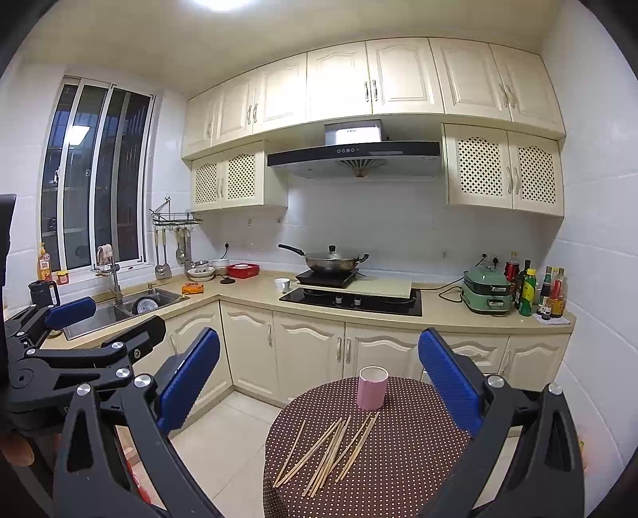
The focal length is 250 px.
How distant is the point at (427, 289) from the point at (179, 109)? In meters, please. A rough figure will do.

~2.27 meters

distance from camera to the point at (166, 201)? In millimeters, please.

~1538 millimeters

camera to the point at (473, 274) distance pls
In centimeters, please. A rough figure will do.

~109 centimeters

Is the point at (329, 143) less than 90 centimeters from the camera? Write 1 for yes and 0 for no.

0

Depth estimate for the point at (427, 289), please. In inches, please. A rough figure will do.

~56 inches

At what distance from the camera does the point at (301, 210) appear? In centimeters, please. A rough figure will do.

~174 centimeters

